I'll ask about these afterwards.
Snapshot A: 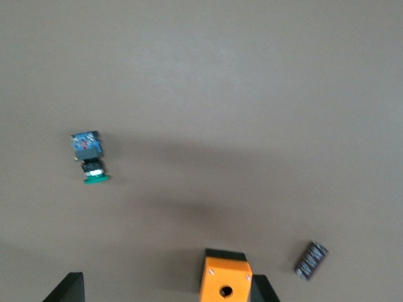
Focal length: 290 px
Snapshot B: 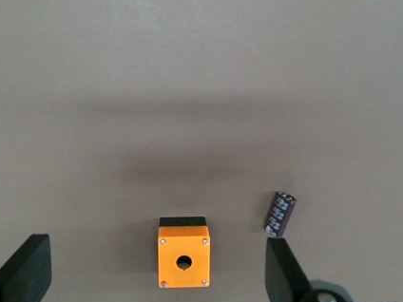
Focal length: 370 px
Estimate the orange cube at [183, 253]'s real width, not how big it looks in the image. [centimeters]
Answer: Approx. 7.4 centimeters
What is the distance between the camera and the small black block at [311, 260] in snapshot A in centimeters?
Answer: Approx. 47.9 centimeters
